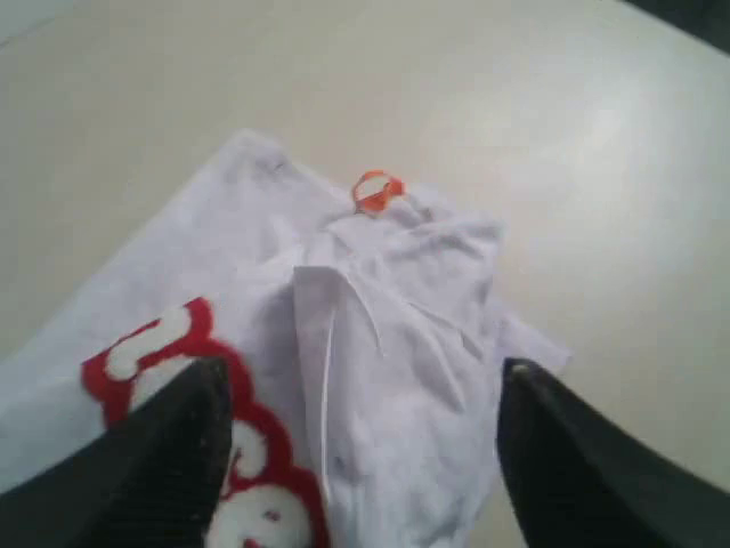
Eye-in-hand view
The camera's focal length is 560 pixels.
**How far apart sideways are the gripper tips and the logo at (137, 355), and in what direction in cm?**
left by 11.8 centimetres

**Does the TCP fall short of the logo at (137, 355) after 37 centimetres along its heading?**
no

